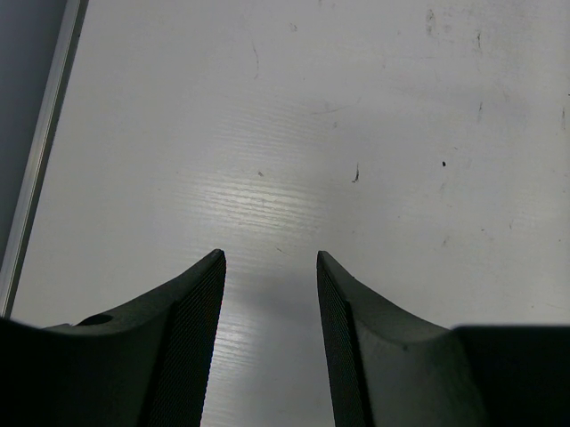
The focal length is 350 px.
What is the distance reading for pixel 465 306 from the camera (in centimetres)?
24.5

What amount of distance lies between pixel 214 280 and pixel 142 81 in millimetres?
196

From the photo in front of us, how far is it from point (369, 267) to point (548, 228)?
0.136 metres

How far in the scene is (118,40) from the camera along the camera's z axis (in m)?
0.257

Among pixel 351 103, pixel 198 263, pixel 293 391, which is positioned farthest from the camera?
pixel 351 103

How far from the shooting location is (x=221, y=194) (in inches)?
9.77

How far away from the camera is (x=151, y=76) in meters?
0.255

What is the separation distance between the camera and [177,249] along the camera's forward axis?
0.244 meters

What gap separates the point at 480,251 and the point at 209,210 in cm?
19.6

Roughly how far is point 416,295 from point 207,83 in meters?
0.215

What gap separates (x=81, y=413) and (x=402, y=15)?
1.006ft

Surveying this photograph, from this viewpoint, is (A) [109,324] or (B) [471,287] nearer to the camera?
(A) [109,324]

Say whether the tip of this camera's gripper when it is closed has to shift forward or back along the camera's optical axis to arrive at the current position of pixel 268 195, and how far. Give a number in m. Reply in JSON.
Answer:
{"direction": "forward", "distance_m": 0.100}

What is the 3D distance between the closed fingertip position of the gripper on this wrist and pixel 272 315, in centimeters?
10.5

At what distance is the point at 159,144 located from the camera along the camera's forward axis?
0.251m

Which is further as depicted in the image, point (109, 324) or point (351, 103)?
point (351, 103)

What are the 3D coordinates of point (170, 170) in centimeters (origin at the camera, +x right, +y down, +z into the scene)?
(-8.1, -3.3, 24.9)

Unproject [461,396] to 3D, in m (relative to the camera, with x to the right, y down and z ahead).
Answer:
(0.019, 0.020, 0.038)

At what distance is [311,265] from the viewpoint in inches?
9.65

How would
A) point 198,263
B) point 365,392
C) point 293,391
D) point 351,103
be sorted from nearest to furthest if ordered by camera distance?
1. point 365,392
2. point 198,263
3. point 293,391
4. point 351,103

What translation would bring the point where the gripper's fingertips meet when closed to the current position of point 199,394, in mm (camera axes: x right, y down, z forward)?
(-20, 38, -42)

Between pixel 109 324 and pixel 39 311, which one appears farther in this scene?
pixel 39 311

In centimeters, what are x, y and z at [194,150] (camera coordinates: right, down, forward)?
(-6.4, -4.7, 25.1)

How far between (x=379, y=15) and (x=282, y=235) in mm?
184

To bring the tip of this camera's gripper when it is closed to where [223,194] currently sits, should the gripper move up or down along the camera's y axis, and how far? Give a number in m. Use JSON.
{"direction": "up", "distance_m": 0.033}

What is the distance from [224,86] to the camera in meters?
0.256

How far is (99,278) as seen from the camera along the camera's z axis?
241 millimetres
